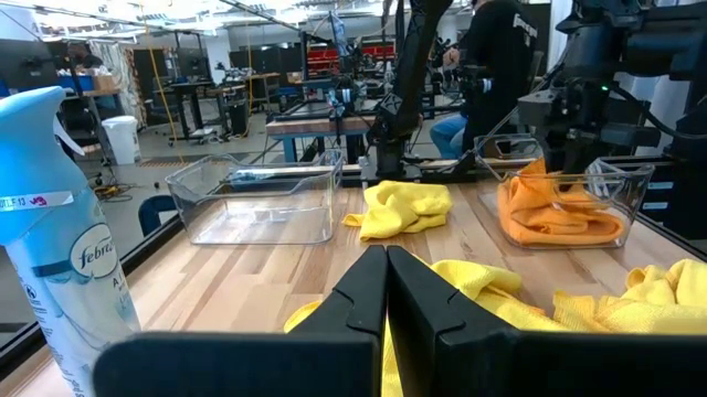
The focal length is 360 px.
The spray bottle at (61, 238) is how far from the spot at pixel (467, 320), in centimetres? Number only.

28.2

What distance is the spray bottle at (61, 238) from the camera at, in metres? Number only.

0.240

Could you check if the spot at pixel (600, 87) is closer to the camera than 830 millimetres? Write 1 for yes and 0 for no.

1

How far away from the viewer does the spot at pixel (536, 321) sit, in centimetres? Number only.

27.5

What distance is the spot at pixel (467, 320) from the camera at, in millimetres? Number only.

62

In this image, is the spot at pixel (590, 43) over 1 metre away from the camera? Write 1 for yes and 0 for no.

0

